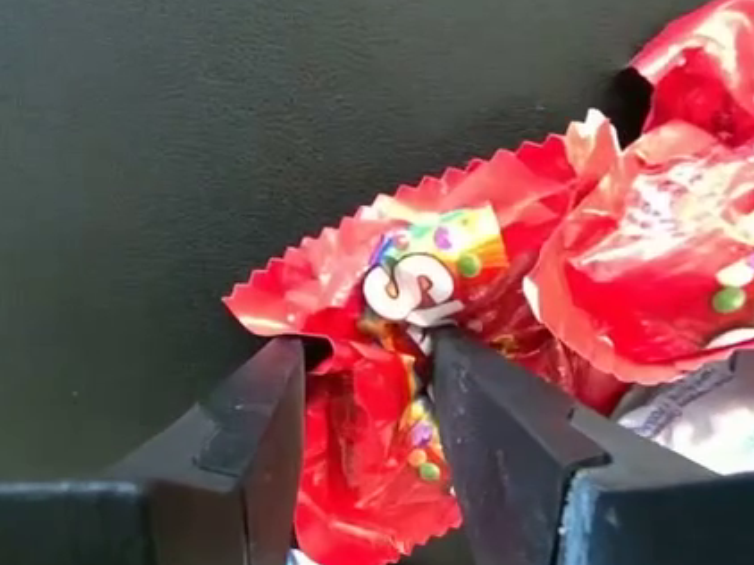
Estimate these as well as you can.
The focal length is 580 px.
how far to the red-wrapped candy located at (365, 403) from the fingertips It measures 13 mm.
